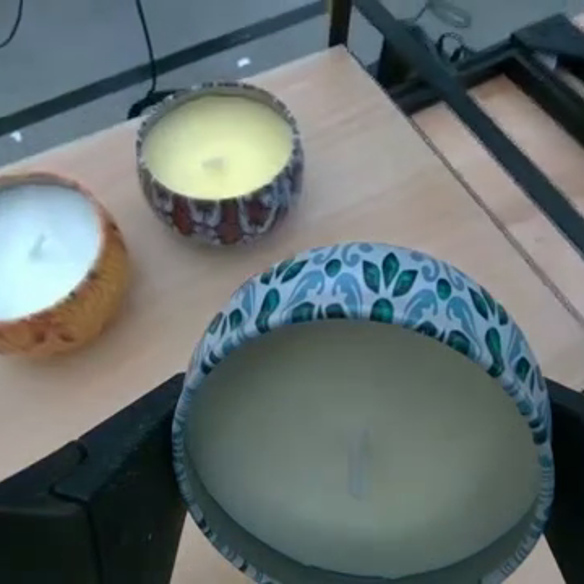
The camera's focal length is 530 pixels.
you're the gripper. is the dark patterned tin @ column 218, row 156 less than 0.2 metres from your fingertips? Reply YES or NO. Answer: YES
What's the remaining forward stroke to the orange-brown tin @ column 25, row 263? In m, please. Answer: 0.057 metres
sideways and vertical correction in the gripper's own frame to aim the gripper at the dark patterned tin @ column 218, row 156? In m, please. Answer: left: 0.039 metres, then up: 0.039 metres
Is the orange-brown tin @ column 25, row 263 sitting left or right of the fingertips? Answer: left
